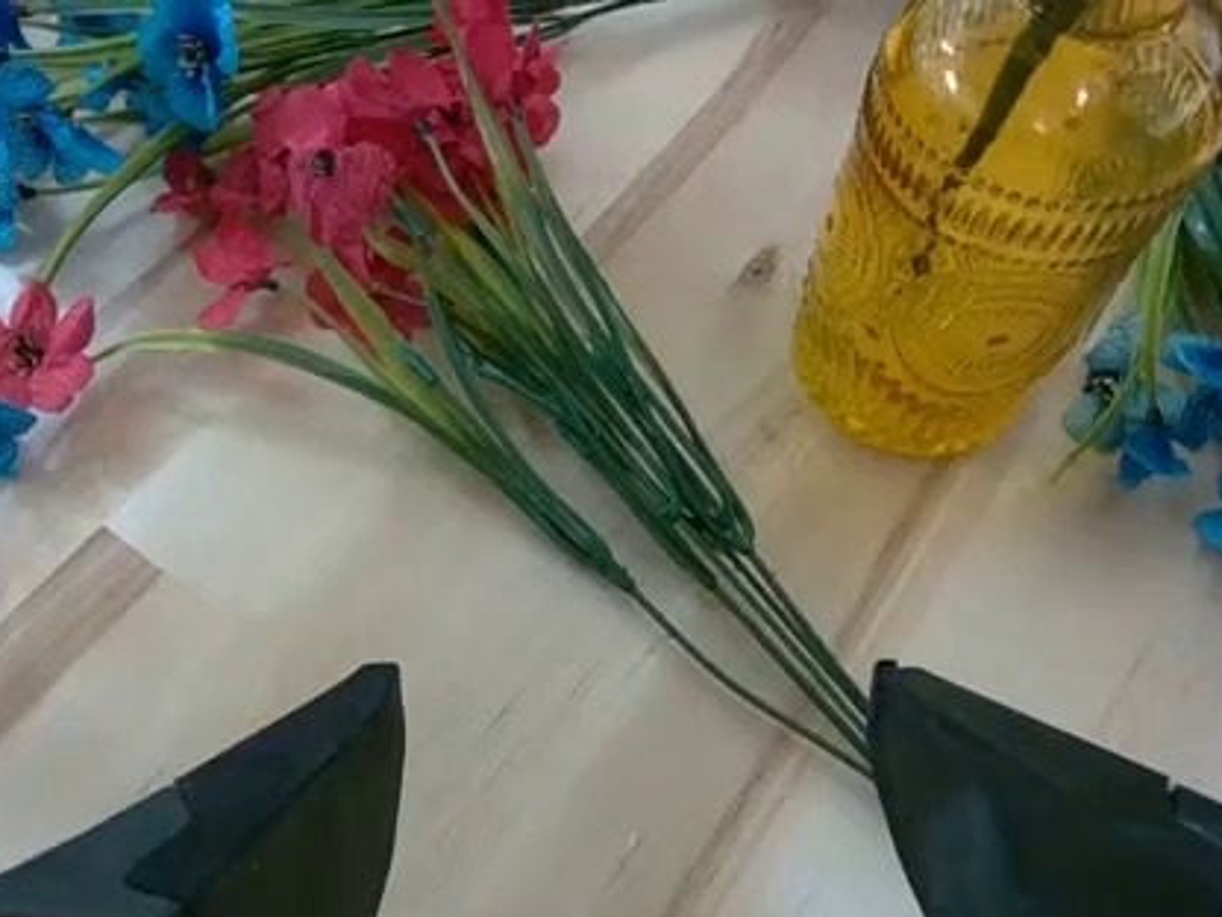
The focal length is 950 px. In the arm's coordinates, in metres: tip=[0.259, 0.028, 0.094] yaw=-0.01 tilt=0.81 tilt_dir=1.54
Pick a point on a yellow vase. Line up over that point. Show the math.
Yellow vase: at (991, 218)
Spot straight below the gripper: (597, 847)
Offset right in the image ≈ 0.071 m
Offset up in the image ≈ 0.099 m
Image right, in the arm's axes = (cos(yaw), sin(yaw)) = (cos(-0.01), sin(-0.01)) = (1.000, -0.010)
Image up, in the arm's axes = (-sin(yaw), cos(yaw)) = (0.010, 1.000)
Move = offset right × image right + offset up × image up = 0.071 × (1.000, -0.010) + 0.099 × (0.010, 1.000) = (0.072, 0.098) m
Goal = tip + move = (0.259, 0.028) + (0.072, 0.098) = (0.331, 0.126) m
Distance to move = √(0.072² + 0.098²) = 0.122 m
Already lined up (within 0.02 m)? 0.122 ≥ 0.02, so no
